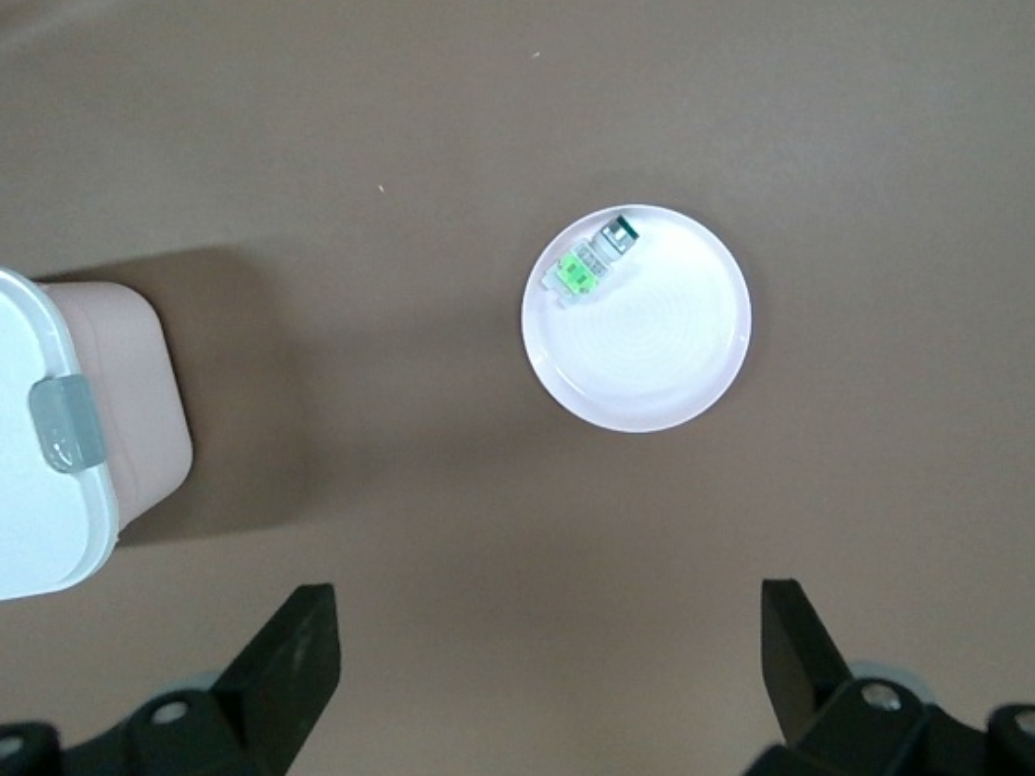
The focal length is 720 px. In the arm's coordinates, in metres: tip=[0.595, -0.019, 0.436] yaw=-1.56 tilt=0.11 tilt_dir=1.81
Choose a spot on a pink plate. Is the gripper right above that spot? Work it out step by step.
Pink plate: at (648, 342)
Where the gripper would land: (638, 330)
Offset right in the picture ≈ 0.008 m
Offset up in the picture ≈ -0.010 m
Picture right, in the arm's axes = (cos(yaw), sin(yaw)) = (cos(-1.56), sin(-1.56)) = (0.011, -1.000)
Picture up, in the arm's axes = (-sin(yaw), cos(yaw)) = (1.000, 0.011)
Move = offset right × picture right + offset up × picture up = 0.008 × (0.011, -1.000) + (-0.010) × (1.000, 0.011) = (-0.010, -0.008) m
New position = tip + move = (0.595, -0.019) + (-0.010, -0.008) = (0.585, -0.027) m
Distance to move = √((-0.010)² + (-0.008)²) = 0.013 m
Lined up (within 0.02 m)? 0.013 < 0.02, so yes
